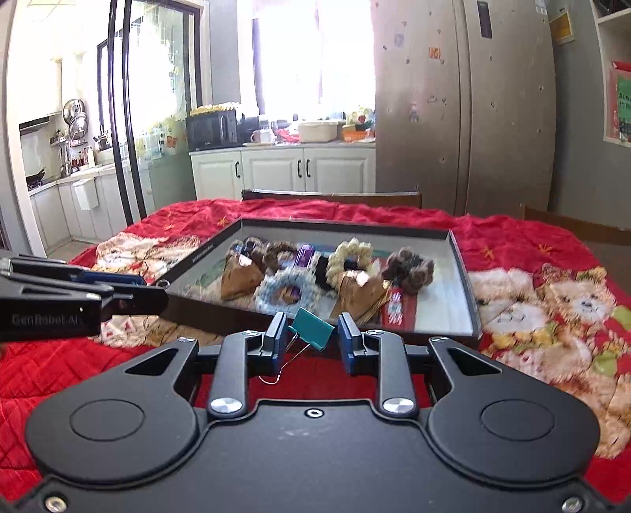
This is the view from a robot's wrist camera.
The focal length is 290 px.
Is the surface at [504, 181] at less than 500 millimetres from the camera? Reply YES or NO. NO.
In this picture, how far from the camera is the surface at [509, 277]? A rough figure will do. Say it as you would aloud. Three hundred fifteen millimetres.
camera to the surface at [353, 201] distance pls
A rough figure will do. Say it as you would aloud. Six hundred ninety-eight millimetres.
Assess if the surface at [490, 204] is at a larger distance from the camera than the surface at [181, 357]. Reply YES or NO. YES.
Work out how far the surface at [306, 65] is from the surface at [353, 201]. A rough figure will do. Say it as you would aloud. One thousand eight hundred one millimetres.
